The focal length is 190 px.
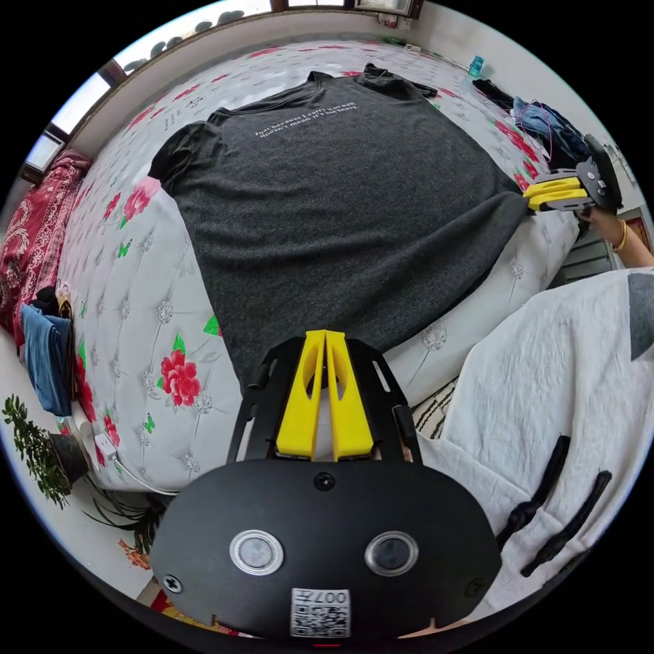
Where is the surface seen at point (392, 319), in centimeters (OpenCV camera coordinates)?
(6.4, -1.2, 19.3)

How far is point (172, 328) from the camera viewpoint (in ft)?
0.68

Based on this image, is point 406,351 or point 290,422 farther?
point 406,351

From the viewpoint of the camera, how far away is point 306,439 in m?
0.06

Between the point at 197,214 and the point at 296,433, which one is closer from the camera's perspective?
the point at 296,433

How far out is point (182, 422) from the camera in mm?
202

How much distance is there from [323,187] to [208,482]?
276 millimetres

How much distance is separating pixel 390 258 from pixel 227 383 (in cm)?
23.5

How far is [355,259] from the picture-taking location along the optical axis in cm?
19.9

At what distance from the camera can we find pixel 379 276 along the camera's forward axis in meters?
0.19

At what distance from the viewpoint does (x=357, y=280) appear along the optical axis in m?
0.20

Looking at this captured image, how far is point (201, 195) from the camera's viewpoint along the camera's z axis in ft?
0.64

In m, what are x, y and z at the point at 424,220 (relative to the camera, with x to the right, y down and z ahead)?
(0.115, -0.136, 0.197)

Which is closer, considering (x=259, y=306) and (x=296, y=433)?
(x=296, y=433)

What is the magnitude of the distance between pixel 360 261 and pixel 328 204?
3.24 inches

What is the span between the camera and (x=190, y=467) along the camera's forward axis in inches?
7.86

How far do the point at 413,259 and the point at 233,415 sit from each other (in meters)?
0.28

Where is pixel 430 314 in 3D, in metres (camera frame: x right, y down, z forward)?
(0.110, -0.018, 0.195)

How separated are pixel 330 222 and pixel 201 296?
0.595ft

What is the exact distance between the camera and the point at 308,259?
19.9 cm

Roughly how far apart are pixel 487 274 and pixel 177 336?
42.1 cm
